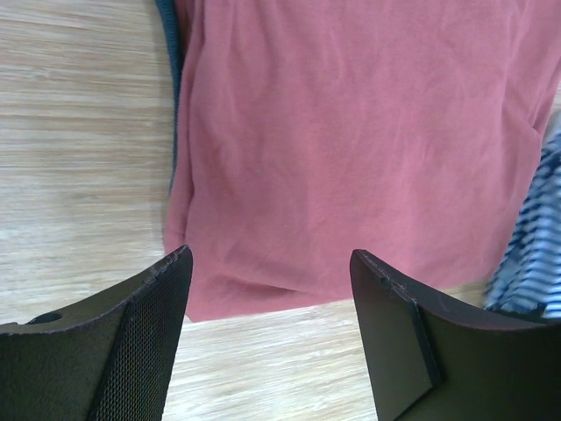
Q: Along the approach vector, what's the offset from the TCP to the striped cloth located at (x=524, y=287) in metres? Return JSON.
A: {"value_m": 0.058}
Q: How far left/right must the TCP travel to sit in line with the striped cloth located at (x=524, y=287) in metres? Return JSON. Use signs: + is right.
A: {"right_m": 0.218}
